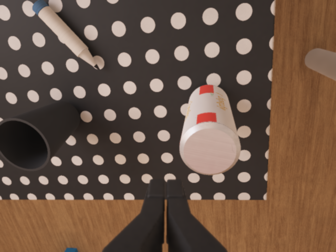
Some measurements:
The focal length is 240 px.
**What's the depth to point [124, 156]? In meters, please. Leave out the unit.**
0.384

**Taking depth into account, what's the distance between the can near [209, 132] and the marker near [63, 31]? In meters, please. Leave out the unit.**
0.230

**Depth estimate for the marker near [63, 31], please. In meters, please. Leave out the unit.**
0.301

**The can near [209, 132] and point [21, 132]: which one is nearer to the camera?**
can near [209, 132]

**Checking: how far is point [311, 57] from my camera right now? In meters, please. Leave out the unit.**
1.023

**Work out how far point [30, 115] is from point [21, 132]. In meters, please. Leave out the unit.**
0.054

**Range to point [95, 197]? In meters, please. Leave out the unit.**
0.430

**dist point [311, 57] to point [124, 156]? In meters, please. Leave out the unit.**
0.991

